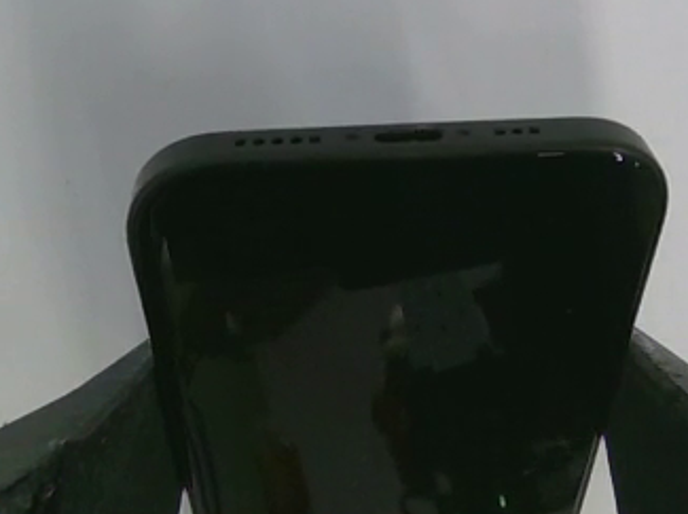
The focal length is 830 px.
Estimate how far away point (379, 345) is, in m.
0.12
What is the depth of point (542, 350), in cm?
12.3
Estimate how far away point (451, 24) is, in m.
0.18
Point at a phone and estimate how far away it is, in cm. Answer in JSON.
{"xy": [392, 309], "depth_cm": 11.5}
